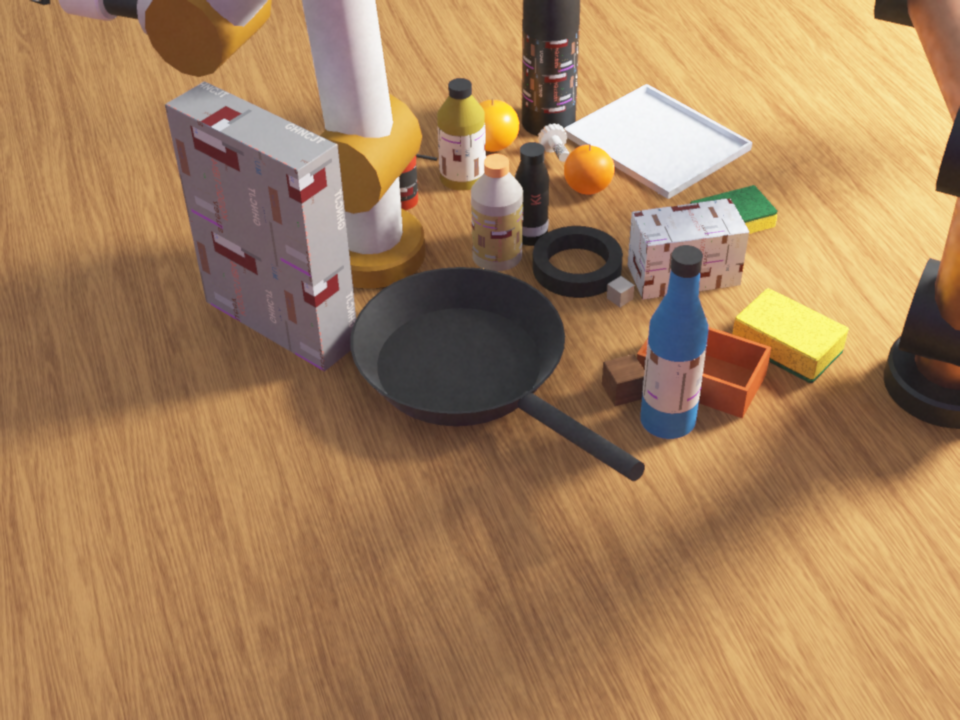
Please determine whether the tray @ (x=659, y=140) is closer to the camera than the bottle @ (x=676, y=351). Answer yes or no.
No

Distance between the spot at pixel (x=313, y=104) and the box @ (x=692, y=228) please
About 0.64 metres

what depth is the cube @ (x=623, y=379) at
About 1.45 metres

